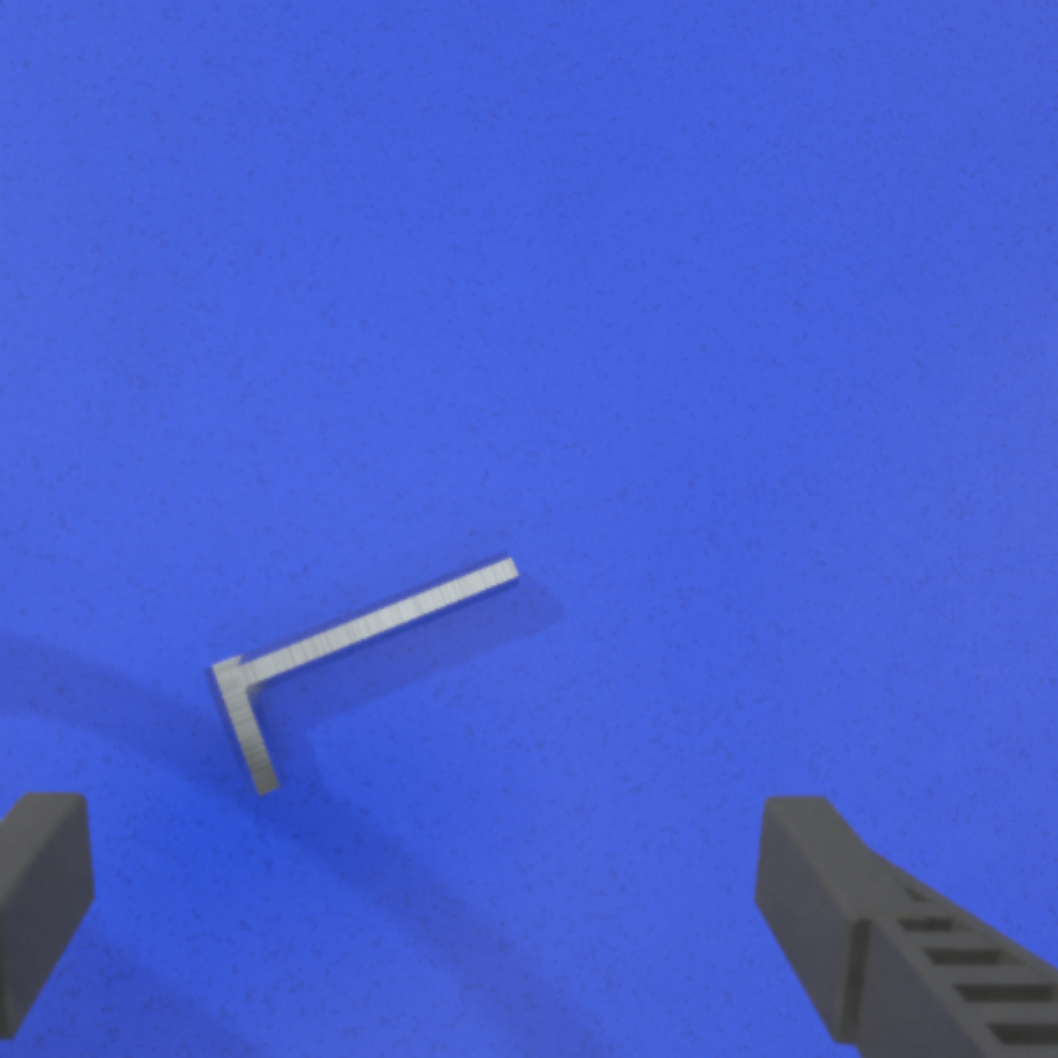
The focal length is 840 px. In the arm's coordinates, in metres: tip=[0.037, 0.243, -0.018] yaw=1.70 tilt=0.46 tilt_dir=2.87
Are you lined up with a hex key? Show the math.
Hex key: at (329, 647)
Where the gripper would land: (362, 785)
Error right in the picture ≈ -0.008 m
Error up in the picture ≈ 0.025 m
Picture right, in the arm's axes = (cos(yaw), sin(yaw)) = (cos(1.70), sin(1.70)) = (-0.129, 0.992)
Picture up, in the arm's axes = (-sin(yaw), cos(yaw)) = (-0.992, -0.129)
Move = error right × picture right + error up × picture up = -0.008 × (-0.129, 0.992) + 0.025 × (-0.992, -0.129) = (-0.024, -0.011) m
New position = tip + move = (0.037, 0.243) + (-0.024, -0.011) = (0.013, 0.232) m
Distance to move = √((-0.024)² + (-0.011)²) = 0.026 m
Lined up (within 0.02 m)? 0.026 ≥ 0.02, so no
